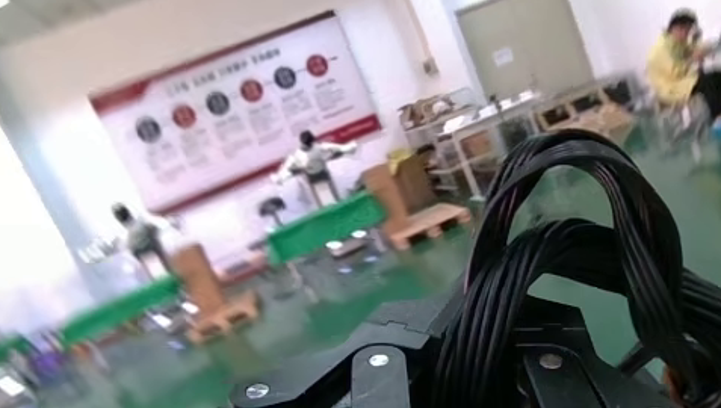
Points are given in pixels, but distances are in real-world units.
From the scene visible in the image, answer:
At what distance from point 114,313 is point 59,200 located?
61.05 inches

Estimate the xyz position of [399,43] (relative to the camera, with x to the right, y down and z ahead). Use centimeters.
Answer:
(51.1, -194.7, 827.1)

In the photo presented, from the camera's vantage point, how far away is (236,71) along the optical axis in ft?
26.427

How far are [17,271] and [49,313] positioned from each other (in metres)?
0.552

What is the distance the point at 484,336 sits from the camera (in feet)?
0.400

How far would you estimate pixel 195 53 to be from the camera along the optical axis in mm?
7983

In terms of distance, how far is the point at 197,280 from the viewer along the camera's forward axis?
6.523 meters

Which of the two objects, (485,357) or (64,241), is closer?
(485,357)

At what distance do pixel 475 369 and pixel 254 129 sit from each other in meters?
8.103

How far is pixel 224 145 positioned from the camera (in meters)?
8.040

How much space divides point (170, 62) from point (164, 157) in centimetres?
107.2

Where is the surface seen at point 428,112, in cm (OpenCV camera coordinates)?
(83.7, -108.1, 799.0)

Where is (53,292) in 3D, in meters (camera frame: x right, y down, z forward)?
(-3.314, 0.988, 7.578)

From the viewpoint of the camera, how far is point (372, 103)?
8255 mm

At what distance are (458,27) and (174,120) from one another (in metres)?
3.507

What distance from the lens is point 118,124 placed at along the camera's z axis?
7901 millimetres

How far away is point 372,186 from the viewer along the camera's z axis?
6.767 metres

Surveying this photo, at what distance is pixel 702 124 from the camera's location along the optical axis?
19.452ft

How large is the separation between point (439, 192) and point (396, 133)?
1031 millimetres
